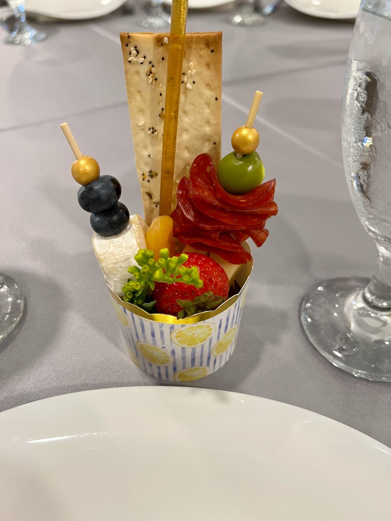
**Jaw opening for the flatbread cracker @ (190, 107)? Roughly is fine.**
Approximately 0.04 meters.

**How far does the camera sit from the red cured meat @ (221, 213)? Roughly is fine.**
It's roughly 0.27 meters from the lens.

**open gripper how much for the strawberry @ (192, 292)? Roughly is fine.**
The strawberry @ (192, 292): about 0.03 meters.

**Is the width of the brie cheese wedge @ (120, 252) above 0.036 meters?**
No

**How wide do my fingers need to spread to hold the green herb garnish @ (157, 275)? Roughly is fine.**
Probably around 0.03 meters.

